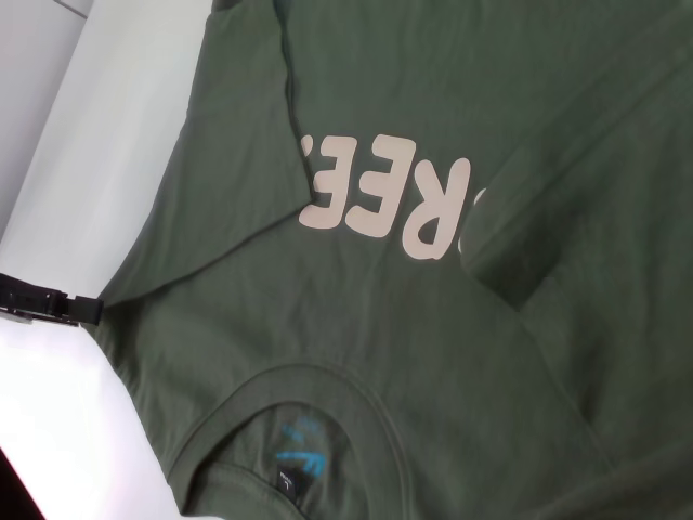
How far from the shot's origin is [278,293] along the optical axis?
15.18 inches

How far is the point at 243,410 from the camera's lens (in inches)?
14.80

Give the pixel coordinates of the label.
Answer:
(295, 460)

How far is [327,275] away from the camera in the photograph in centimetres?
36.0

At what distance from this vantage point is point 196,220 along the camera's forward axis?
0.468 meters

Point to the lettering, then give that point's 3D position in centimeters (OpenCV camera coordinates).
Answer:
[390,199], at (2.0, -3.3, 34.3)

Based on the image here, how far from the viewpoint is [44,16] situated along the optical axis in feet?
2.487

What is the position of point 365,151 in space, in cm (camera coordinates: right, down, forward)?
(0.7, -6.2, 36.7)

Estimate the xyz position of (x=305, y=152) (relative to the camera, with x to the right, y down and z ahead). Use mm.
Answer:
(-29, -68, 405)

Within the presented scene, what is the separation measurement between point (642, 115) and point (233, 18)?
0.352m

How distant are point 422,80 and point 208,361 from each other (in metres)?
0.213

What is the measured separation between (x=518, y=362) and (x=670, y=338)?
0.059 meters

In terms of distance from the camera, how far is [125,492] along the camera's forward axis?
45.4 cm

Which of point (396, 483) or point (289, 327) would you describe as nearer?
point (396, 483)

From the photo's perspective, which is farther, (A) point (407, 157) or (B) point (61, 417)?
(B) point (61, 417)

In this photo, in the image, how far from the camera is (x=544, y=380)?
0.255 meters

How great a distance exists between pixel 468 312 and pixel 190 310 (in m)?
0.223

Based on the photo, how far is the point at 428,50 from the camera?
1.163 ft
